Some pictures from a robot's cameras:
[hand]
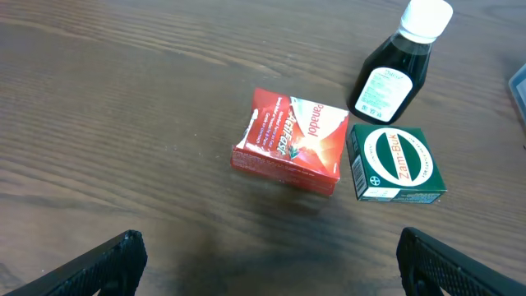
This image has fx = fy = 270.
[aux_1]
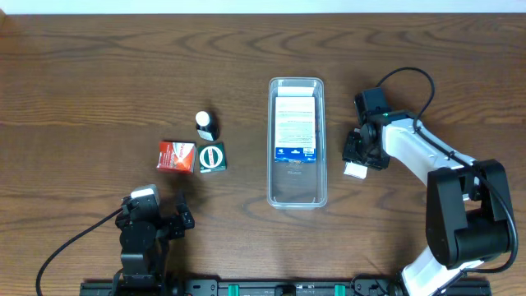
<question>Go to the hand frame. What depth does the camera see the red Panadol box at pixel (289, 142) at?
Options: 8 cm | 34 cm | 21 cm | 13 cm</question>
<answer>21 cm</answer>
